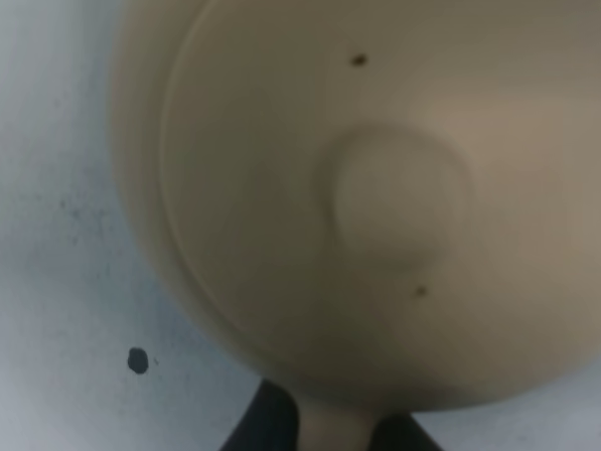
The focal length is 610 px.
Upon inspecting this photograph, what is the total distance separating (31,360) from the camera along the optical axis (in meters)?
0.159

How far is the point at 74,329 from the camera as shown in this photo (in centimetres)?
15.3

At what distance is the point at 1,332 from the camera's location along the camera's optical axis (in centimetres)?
15.7

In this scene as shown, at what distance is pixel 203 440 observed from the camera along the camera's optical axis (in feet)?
0.511

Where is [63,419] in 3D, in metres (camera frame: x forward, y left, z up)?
(0.163, 0.062, -0.051)

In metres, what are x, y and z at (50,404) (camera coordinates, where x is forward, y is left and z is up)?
(0.162, 0.065, -0.047)

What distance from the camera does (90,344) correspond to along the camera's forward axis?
153mm

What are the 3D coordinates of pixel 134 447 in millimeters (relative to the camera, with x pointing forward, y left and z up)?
(161, 43, -58)

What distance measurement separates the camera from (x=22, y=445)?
16.8cm

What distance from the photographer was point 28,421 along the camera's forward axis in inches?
6.51

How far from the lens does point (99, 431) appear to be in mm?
162

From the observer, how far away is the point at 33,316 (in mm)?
154
